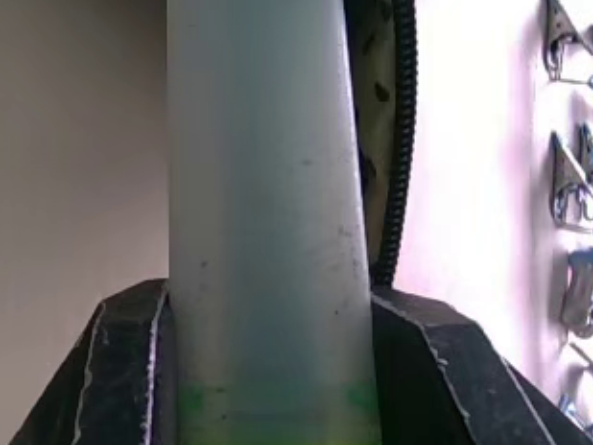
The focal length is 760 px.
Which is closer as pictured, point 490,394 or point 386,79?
point 490,394

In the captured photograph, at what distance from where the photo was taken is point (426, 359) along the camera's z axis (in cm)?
7.6

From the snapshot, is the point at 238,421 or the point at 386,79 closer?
the point at 238,421

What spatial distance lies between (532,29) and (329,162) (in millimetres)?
373

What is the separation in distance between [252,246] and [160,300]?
12 millimetres

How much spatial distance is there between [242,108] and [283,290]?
0.023 meters

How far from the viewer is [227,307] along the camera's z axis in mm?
85

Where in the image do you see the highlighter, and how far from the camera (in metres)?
(248, 110), 0.093 metres

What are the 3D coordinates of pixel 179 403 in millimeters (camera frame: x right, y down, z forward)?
(-13, 20, 82)

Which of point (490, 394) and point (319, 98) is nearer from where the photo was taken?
point (490, 394)

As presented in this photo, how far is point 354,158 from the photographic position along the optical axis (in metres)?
0.095

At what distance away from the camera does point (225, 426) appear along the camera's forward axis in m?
0.081

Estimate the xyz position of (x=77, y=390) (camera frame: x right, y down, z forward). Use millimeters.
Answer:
(-20, 15, 68)

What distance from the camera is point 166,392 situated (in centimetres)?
7.5

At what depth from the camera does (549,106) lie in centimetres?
44.1

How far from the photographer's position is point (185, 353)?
8.4 centimetres

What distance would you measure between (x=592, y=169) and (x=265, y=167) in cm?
37.7

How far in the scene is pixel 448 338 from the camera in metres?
0.078
